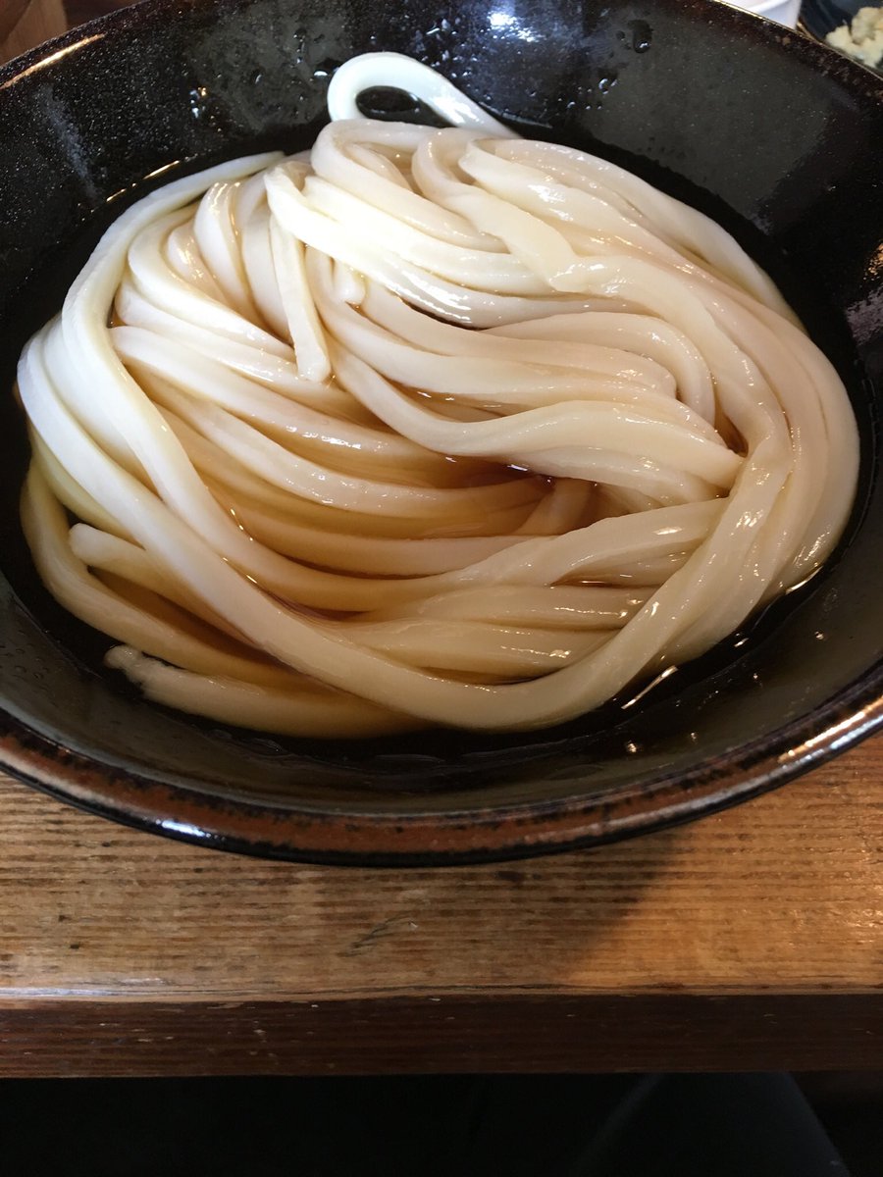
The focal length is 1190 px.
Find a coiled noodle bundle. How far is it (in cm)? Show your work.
Location: (425, 434)
Opposite edges: (36, 445), (849, 422)
Size in the image = √((849 - 36)² + (445 - 422)²) = 813 px
Physical size ≈ 15.0 cm
Depth = focal length × physical size / size in the image = 1190 × 15.0 / 813 = 22.0 cm
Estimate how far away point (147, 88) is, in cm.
25.6
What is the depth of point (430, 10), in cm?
26.8
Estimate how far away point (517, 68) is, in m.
0.273
